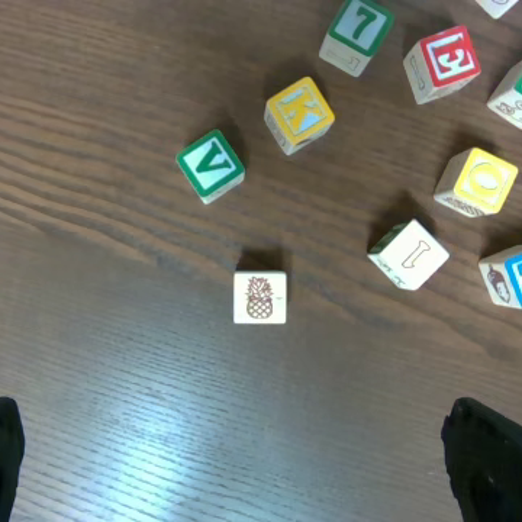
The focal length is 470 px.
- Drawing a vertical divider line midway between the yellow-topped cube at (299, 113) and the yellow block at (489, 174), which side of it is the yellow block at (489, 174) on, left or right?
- Right.
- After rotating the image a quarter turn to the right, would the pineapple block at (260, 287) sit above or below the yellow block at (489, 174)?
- Above.
